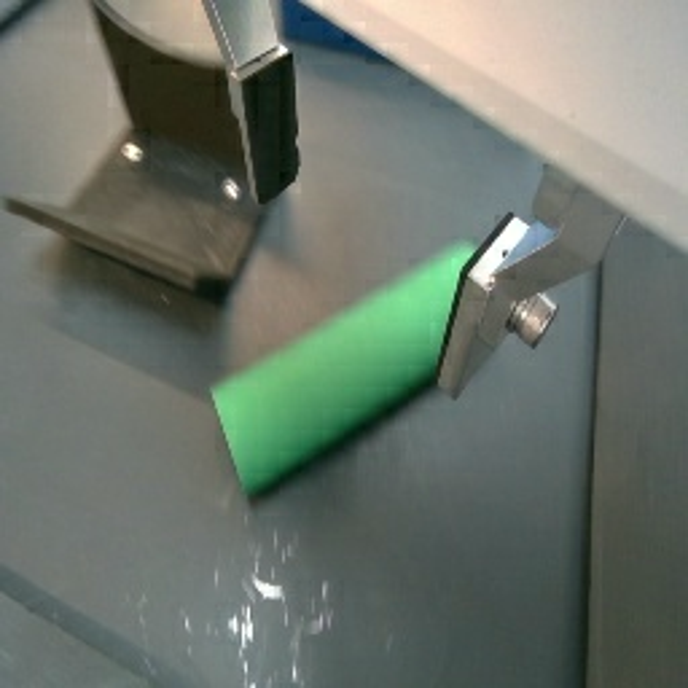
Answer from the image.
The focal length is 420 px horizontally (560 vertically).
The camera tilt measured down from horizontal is 57 degrees.
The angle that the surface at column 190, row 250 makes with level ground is 1 degree.
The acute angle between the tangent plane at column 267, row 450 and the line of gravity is 50 degrees.
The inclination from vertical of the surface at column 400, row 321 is 87 degrees.
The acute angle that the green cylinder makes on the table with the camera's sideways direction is 29 degrees.
